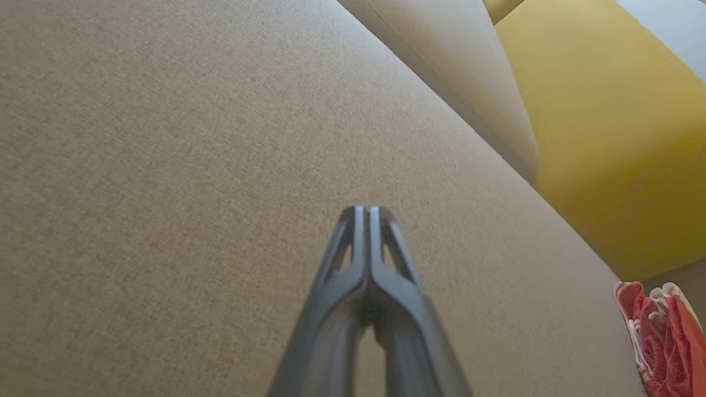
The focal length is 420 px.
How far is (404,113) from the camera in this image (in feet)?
1.238

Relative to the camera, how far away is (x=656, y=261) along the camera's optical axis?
0.867 metres

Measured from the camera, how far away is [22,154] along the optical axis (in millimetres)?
153

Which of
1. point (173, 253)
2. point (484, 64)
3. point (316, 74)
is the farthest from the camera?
point (484, 64)

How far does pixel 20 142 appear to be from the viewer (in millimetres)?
154

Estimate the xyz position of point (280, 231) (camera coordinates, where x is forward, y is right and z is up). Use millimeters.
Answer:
(214, -37, -17)

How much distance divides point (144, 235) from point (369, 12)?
57.2cm

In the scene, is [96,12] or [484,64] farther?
[484,64]

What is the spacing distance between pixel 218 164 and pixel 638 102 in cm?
93.7

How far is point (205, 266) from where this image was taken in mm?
181

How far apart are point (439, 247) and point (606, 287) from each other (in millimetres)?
391

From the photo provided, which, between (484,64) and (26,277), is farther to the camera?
(484,64)

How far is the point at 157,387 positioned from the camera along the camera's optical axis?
154 mm

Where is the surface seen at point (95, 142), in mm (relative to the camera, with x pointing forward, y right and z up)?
(172, -106, 23)

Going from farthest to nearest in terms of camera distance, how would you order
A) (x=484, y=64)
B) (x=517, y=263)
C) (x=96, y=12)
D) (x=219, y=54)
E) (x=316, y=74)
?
(x=484, y=64) > (x=517, y=263) > (x=316, y=74) > (x=219, y=54) > (x=96, y=12)

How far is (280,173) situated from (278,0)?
17.8 centimetres

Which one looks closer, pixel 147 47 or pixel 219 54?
pixel 147 47

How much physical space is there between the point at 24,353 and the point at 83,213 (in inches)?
2.00

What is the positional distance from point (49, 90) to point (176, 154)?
0.054 metres

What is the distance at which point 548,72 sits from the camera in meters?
1.161

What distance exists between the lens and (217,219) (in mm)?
193

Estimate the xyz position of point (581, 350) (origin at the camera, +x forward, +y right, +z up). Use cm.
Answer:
(38.8, 21.5, -14.3)

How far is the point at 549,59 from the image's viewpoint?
1.194m
